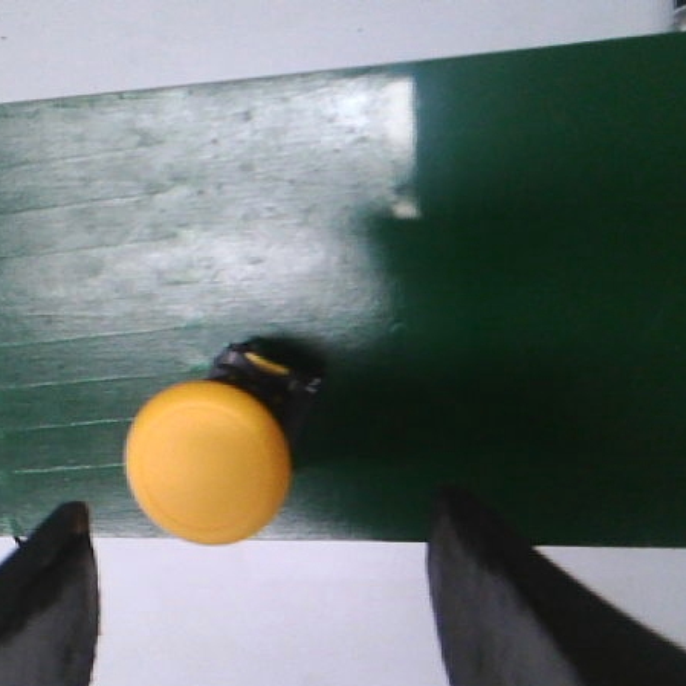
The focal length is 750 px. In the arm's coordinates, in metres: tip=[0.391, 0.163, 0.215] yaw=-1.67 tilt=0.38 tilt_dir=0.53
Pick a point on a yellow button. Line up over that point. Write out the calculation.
Yellow button: pixel (207, 462)
Where the gripper would land: (359, 428)
Gap right in the picture ≈ -0.029 m
Gap up in the picture ≈ 0.002 m
Picture right, in the arm's axes = (cos(yaw), sin(yaw)) = (cos(-1.67), sin(-1.67)) = (-0.099, -0.995)
Picture up, in the arm's axes = (-sin(yaw), cos(yaw)) = (0.995, -0.099)
Move = gap right × picture right + gap up × picture up = -0.029 × (-0.099, -0.995) + 0.002 × (0.995, -0.099) = (0.005, 0.029) m
Goal = tip + move = (0.391, 0.163) + (0.005, 0.029) = (0.396, 0.192) m
Distance to move = √(0.005² + 0.029²) = 0.029 m
Lined up before the move (within 0.02 m)? 0.029 ≥ 0.02, so no
